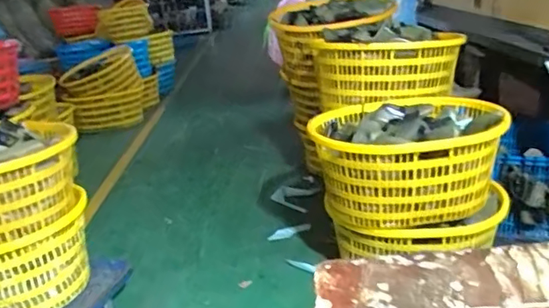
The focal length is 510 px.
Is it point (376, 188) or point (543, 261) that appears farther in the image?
point (376, 188)

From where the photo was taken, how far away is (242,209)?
236.4cm

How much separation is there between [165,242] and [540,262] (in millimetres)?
1705

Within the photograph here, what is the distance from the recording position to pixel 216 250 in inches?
81.56

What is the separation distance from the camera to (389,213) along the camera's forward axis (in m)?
1.479

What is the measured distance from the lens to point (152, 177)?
109.59 inches

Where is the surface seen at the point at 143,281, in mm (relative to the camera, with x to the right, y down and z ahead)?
(-479, 465, 1878)

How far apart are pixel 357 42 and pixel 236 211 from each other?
39.05 inches

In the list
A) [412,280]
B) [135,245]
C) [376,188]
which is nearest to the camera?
[412,280]

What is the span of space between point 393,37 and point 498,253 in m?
1.302

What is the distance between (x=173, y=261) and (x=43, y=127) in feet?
2.295

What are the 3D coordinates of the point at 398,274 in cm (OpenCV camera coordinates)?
(15.2, 14.8, 63.2)

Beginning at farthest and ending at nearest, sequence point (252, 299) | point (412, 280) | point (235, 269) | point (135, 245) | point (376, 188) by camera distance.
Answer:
point (135, 245)
point (235, 269)
point (252, 299)
point (376, 188)
point (412, 280)

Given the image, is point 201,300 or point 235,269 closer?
point 201,300

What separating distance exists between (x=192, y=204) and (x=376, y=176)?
1.286 metres

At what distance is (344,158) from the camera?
56.81 inches

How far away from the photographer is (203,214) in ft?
7.704

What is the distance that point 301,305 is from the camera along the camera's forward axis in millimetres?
1670

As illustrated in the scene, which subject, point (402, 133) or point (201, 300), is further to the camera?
point (201, 300)

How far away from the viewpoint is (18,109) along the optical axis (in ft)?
7.690

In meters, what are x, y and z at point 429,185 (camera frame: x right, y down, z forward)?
(0.428, 0.087, 1.425)

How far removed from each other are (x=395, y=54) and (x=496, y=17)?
86.8 centimetres

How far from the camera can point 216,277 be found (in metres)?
1.876
